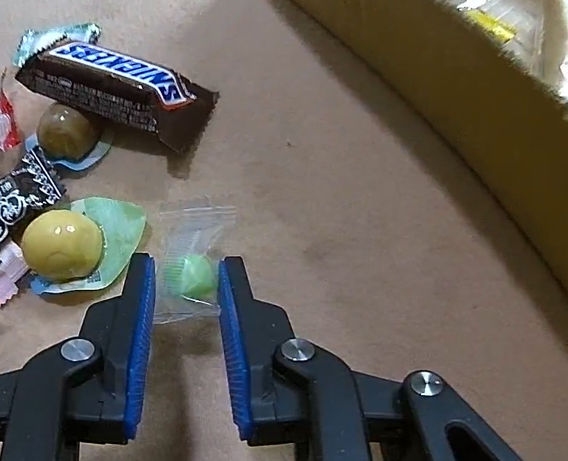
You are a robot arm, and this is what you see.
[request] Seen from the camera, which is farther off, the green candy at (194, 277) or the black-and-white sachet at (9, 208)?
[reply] The black-and-white sachet.
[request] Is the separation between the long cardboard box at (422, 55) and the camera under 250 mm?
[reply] Yes.
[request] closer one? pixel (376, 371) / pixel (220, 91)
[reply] Pixel (376, 371).
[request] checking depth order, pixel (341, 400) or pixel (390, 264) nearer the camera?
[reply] Pixel (341, 400).
